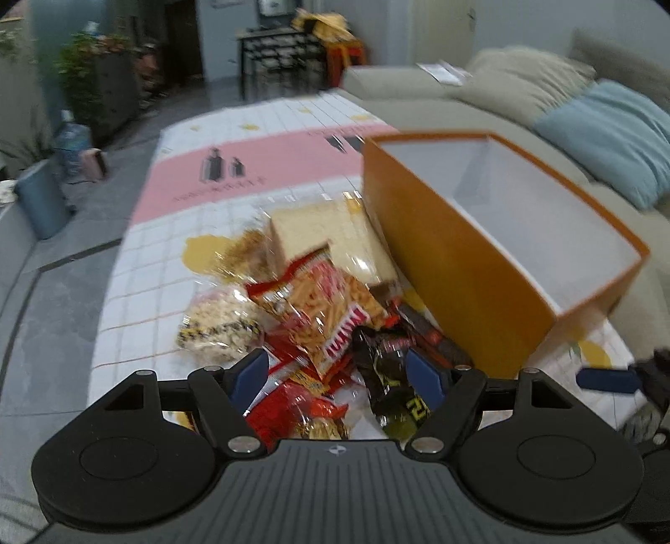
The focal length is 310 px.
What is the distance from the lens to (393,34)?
1842 millimetres

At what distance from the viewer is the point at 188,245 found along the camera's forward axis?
1.258ft

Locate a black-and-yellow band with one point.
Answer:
(222, 327)

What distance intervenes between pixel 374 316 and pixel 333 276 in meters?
0.047

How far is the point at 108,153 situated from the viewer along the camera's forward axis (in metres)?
1.898

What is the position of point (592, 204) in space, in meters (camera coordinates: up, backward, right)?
(0.094, -0.274, 0.307)

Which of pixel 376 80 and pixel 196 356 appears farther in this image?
pixel 376 80

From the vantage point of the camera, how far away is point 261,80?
129.67 inches

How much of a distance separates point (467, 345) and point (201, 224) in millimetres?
376

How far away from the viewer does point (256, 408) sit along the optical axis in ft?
0.711

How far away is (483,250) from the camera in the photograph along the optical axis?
0.203 metres

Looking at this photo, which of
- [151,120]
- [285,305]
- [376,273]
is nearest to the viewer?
[285,305]

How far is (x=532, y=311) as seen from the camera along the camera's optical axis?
6.72 inches

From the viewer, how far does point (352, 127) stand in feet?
2.131

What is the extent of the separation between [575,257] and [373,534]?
41.8cm

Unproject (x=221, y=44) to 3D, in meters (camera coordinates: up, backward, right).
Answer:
(3.397, -3.268, -1.643)

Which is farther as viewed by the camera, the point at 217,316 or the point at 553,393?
the point at 217,316

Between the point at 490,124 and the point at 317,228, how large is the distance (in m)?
0.707
